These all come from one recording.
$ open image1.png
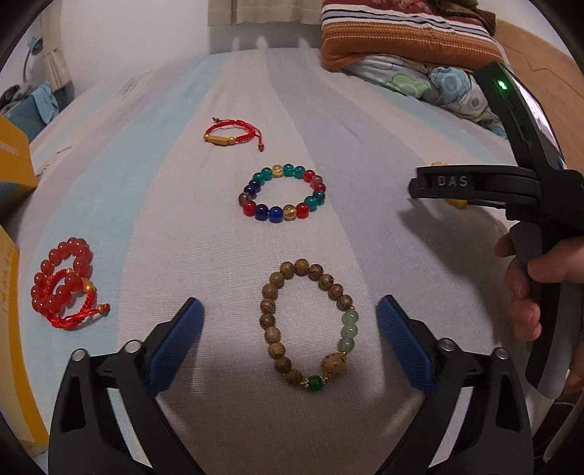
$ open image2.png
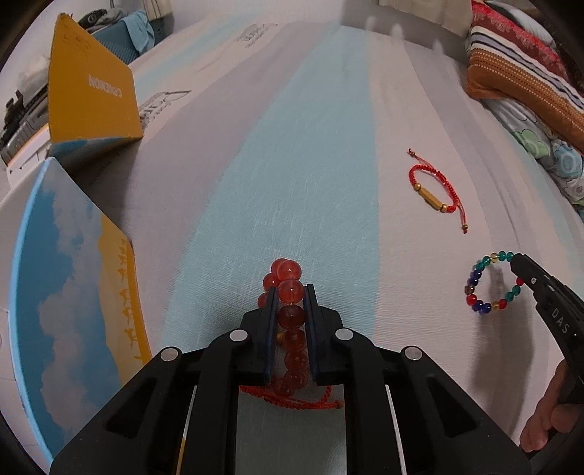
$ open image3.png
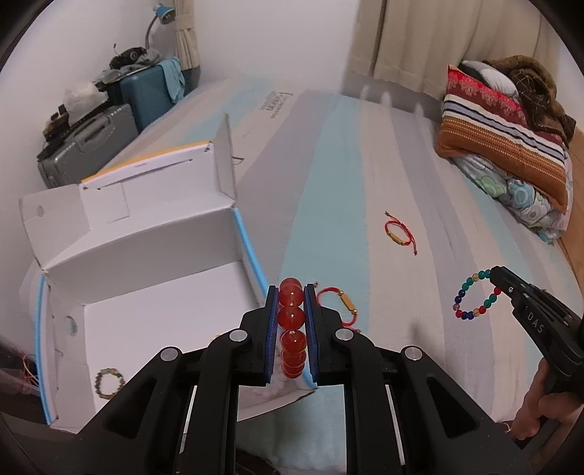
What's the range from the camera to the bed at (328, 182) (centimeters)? Around 53.2 cm
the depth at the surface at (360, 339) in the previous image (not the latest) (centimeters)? Around 7.2 cm
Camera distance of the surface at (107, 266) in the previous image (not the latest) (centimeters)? Around 12.0 cm
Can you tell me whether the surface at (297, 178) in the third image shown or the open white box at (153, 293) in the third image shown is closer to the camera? The open white box at (153, 293) in the third image shown
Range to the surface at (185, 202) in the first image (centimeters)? Around 15.9 cm
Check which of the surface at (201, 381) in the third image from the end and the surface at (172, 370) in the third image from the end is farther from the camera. The surface at (201, 381) in the third image from the end
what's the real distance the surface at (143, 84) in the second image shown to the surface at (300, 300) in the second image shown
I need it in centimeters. Around 63.9 cm
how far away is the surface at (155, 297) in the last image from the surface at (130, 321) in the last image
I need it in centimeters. Around 6.3 cm
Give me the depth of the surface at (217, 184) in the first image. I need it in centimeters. Around 17.3 cm
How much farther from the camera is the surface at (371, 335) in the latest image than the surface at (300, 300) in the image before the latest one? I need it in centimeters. 18.8 cm
